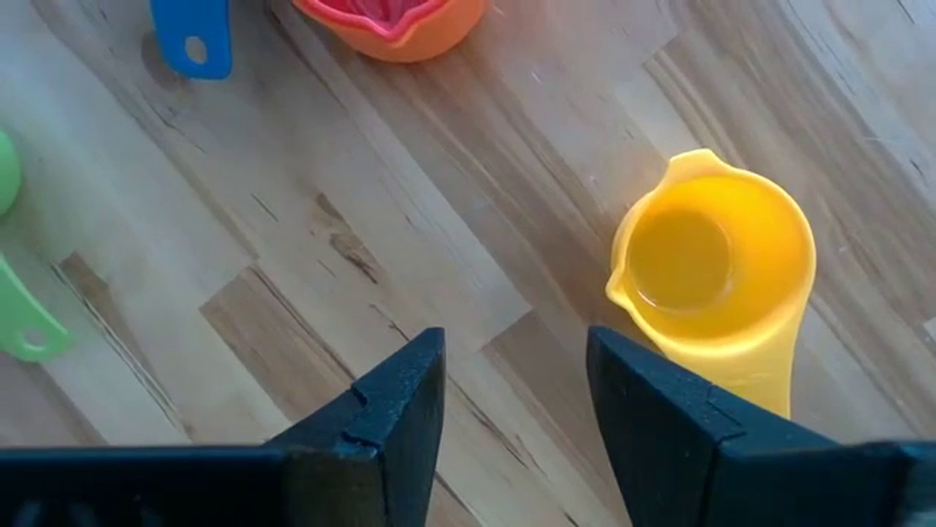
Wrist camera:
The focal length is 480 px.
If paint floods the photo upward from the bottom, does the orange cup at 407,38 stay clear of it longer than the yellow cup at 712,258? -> Yes.
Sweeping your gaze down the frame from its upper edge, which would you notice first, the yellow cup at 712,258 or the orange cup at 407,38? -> The orange cup.
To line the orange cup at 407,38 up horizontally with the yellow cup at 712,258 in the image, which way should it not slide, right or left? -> Left.
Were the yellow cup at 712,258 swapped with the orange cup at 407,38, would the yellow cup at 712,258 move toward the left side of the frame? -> Yes.
